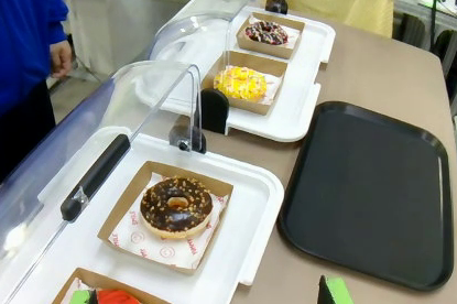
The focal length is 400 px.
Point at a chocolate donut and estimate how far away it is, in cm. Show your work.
Position in the image: (176, 205)
Edges: (140, 208), (211, 208)
Apparent size = 211 - 140 = 71 px
Actual size ≈ 9.2 cm
Depth = focal length × actual size / apparent size = 400 × 9.2 / 71 = 51.8 cm
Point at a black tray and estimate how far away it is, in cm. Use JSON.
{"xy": [368, 208], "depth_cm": 54.0}
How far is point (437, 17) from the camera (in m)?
1.122
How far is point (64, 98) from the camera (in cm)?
186.7
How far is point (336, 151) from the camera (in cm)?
62.1
